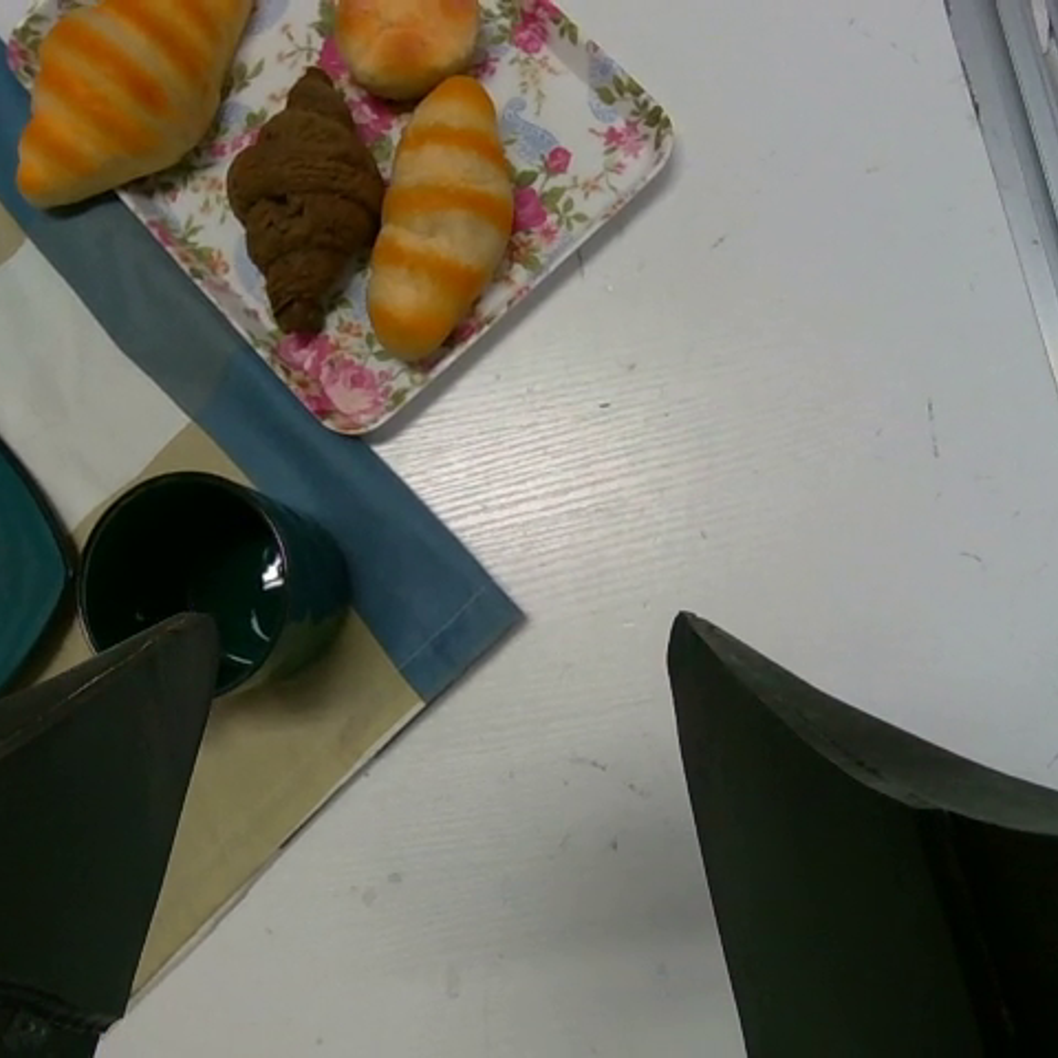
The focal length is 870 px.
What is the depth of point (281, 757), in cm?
40.0
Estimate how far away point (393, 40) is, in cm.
38.9
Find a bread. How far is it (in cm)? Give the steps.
Position in the image: (126, 98)
Endpoints: (31, 103), (219, 103)
Apparent size = 219 - 31 = 188 px
True size ≈ 8.5 cm
Depth = focal length × true size / apparent size = 870 × 8.5 / 188 = 39.3 cm
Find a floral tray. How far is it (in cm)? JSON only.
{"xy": [587, 133], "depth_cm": 40.9}
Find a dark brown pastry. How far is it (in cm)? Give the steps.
Position in the image: (307, 186)
Endpoints: (245, 227), (378, 174)
Apparent size = √((378 - 245)² + (227 - 174)²) = 143 px
True size ≈ 6.5 cm
Depth = focal length × true size / apparent size = 870 × 6.5 / 143 = 39.5 cm
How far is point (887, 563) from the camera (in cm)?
37.4
